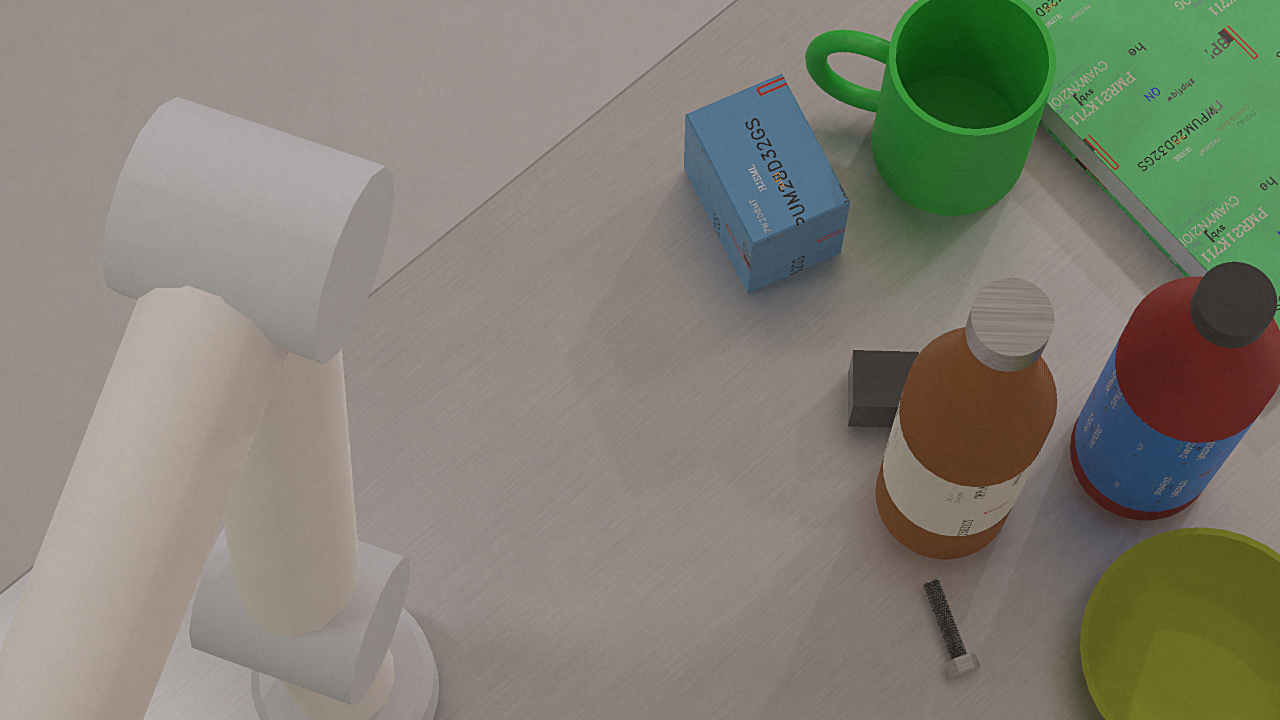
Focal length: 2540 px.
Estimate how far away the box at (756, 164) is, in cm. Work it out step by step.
True size: about 8.8 cm
Endpoints: (723, 99), (808, 266)
Apparent size = sqrt((808 - 723)^2 + (266 - 99)^2) = 187 px
Depth = focal length * true size / apparent size = 2540 * 8.8 / 187 = 119.5 cm
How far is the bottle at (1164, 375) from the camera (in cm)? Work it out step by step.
True size: about 6.2 cm
Endpoints: (1118, 341), (1243, 434)
Apparent size = sqrt((1243 - 1118)^2 + (434 - 341)^2) = 156 px
Depth = focal length * true size / apparent size = 2540 * 6.2 / 156 = 100.9 cm
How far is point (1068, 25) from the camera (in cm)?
117.7
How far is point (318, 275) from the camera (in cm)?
68.9
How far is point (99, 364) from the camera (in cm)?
207.5
